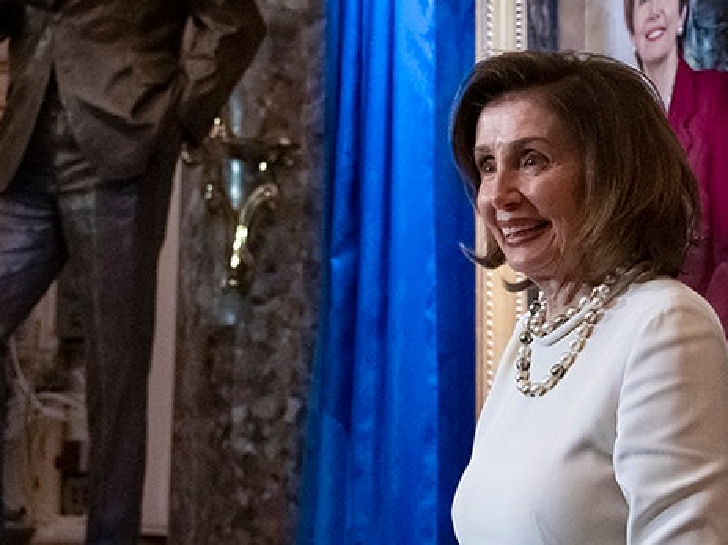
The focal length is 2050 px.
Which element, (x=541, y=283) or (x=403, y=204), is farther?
(x=403, y=204)

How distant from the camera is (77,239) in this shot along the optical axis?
4961mm

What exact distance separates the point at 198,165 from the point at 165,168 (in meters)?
0.59

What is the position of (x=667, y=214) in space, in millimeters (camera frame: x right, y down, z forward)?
(309, -59, 2080)

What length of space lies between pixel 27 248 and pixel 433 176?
1.02 metres

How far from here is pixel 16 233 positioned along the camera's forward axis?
197 inches

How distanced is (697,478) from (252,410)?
12.3ft

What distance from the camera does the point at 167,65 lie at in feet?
16.3

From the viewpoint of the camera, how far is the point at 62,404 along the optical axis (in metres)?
6.83

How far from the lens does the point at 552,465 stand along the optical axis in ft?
6.50

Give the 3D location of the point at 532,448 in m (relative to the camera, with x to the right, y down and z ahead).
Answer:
(0.17, 0.17, 2.02)

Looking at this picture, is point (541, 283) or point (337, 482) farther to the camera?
point (337, 482)

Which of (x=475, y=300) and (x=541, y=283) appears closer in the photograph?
(x=541, y=283)

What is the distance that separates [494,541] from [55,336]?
4999 millimetres

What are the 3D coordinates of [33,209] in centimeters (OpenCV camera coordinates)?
(-80, -15, 502)

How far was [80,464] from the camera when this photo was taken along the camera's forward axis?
6807 mm

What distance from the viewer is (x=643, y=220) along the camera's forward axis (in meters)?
2.06

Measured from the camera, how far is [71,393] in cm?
687

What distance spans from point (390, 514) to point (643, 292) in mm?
3136

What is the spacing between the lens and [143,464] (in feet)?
16.3

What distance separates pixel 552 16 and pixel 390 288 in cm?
80
